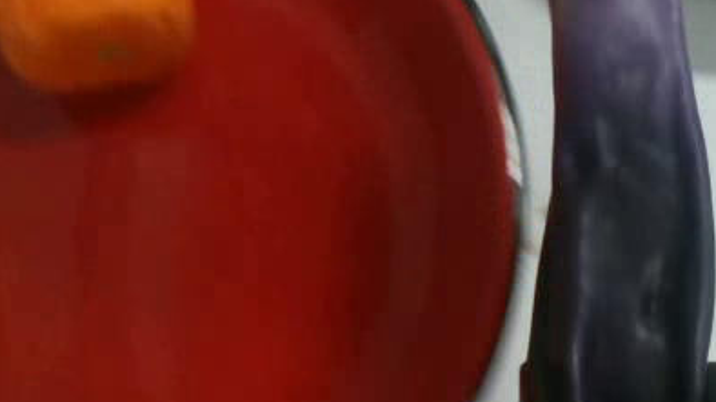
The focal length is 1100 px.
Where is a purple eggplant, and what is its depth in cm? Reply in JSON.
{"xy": [615, 371], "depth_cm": 16.4}
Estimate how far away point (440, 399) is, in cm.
28.9
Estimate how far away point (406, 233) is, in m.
0.315
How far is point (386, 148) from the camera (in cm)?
31.9
